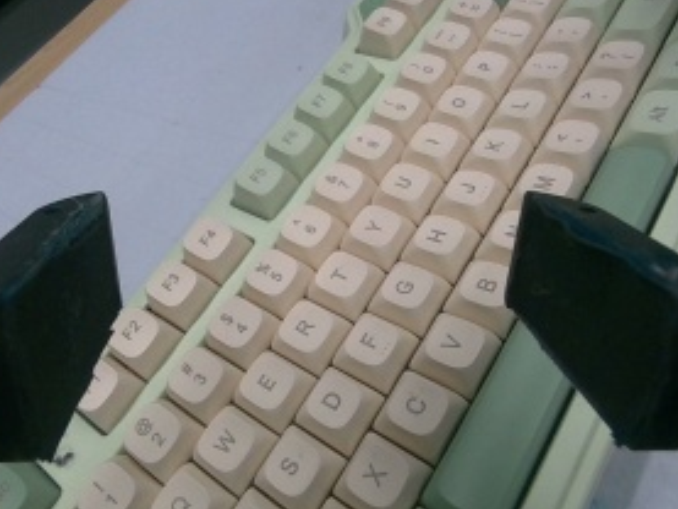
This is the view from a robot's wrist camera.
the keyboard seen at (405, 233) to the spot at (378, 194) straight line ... 1.7 cm
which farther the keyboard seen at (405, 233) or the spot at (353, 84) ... The spot at (353, 84)
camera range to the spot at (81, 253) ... 8.6 cm
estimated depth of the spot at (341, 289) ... 15.5 cm
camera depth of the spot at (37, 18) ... 146.7 cm
